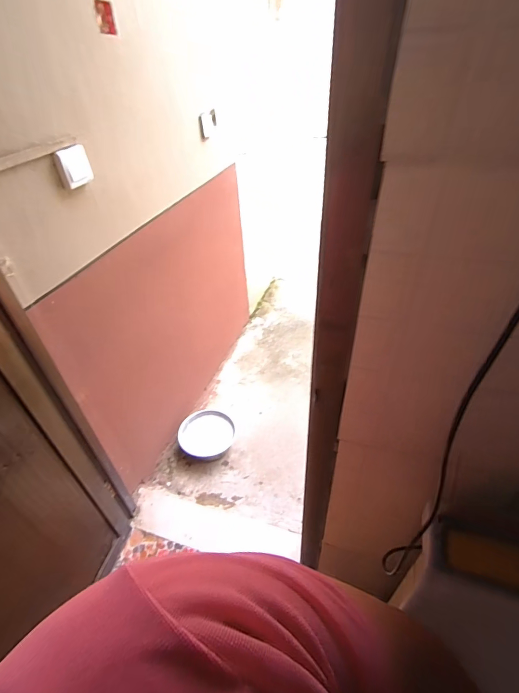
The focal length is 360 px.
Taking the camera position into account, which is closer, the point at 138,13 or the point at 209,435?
the point at 138,13

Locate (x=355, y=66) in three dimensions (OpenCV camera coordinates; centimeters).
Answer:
(8.8, -25.6, 32.8)

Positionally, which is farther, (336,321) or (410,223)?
(336,321)

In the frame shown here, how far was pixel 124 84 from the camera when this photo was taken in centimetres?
107.2

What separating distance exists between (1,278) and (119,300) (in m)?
0.50

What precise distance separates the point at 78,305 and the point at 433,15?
3.530 feet

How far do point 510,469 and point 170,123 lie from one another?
1449 mm

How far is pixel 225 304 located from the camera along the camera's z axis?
2.12m

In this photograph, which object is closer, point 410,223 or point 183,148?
point 410,223

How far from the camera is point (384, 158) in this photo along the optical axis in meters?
0.35

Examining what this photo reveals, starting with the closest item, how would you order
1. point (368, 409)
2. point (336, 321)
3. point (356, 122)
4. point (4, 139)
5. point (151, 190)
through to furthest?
point (356, 122) < point (336, 321) < point (368, 409) < point (4, 139) < point (151, 190)

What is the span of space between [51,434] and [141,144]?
95.9cm

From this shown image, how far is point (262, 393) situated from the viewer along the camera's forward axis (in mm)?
2014

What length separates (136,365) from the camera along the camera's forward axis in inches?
56.36

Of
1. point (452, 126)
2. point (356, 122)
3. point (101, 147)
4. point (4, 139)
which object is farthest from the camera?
point (101, 147)

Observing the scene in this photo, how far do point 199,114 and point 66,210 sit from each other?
0.81 metres

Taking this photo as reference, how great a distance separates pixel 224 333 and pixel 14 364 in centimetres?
138.8

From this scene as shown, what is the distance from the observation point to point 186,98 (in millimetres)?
1368

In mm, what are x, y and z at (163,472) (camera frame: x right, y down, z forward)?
(-433, 569, 1630)

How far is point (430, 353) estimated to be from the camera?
1.500 feet

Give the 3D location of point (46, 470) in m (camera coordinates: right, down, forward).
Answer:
(-0.582, 0.337, 0.982)

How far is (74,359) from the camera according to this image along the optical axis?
43.85 inches

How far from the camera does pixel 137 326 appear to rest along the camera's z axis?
143.0 cm
